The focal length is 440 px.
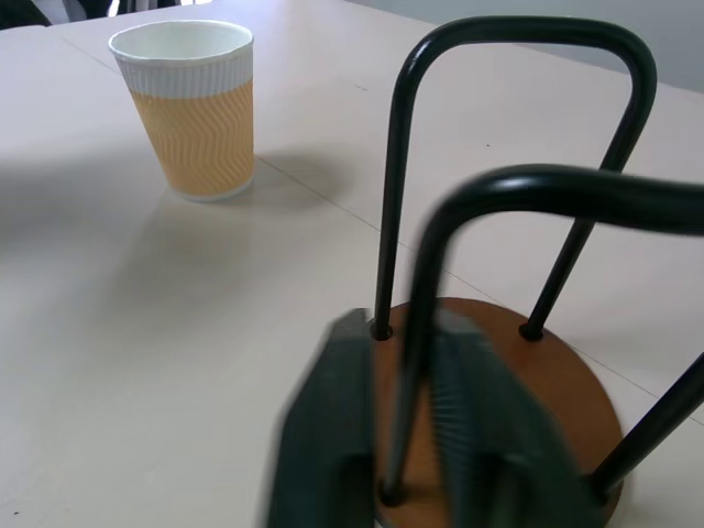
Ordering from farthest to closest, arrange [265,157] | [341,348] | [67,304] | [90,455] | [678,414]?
1. [265,157]
2. [67,304]
3. [90,455]
4. [678,414]
5. [341,348]

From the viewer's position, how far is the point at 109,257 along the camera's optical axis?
23.8 cm

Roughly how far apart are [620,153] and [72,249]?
0.860 feet

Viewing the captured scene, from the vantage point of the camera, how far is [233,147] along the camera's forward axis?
0.27m

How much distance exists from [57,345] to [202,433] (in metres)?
0.08

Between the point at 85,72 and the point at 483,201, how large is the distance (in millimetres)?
499

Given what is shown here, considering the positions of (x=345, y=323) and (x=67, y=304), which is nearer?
(x=345, y=323)

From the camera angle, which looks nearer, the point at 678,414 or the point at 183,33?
the point at 678,414

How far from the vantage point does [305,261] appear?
0.24 metres

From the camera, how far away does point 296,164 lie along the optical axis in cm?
31.9

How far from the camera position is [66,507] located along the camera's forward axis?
14.5cm

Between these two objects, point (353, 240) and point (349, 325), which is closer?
point (349, 325)

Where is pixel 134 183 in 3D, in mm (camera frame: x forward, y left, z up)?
(293, 144, 54)

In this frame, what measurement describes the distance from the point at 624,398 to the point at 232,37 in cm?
27.7

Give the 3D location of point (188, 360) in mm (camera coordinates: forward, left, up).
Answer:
(189, 69, -43)

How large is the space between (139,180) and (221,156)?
0.242ft

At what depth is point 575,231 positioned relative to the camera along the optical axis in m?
0.15

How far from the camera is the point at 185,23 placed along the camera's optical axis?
26.6 centimetres

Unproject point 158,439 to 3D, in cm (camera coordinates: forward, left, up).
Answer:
(16.2, 7.1, -6.7)

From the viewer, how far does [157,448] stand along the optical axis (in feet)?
0.52

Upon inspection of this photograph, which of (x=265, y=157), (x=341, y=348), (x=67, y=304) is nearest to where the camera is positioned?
(x=341, y=348)

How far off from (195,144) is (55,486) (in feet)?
0.59

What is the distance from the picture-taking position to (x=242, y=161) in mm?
276
